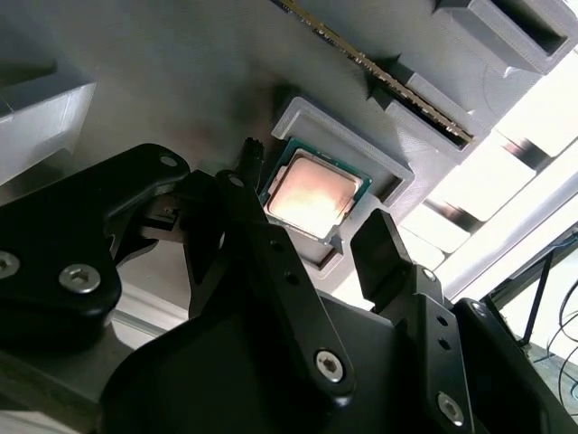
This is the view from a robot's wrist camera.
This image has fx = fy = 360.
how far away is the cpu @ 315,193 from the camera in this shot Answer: 14.5 centimeters
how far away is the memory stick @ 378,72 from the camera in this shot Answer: 11.4 centimeters
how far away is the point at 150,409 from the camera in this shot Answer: 5.3 centimeters
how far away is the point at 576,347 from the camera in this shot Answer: 129.3 centimeters
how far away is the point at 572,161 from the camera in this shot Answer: 15.6 centimeters
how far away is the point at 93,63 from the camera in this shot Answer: 13.5 centimeters
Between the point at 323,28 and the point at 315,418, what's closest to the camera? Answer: The point at 315,418
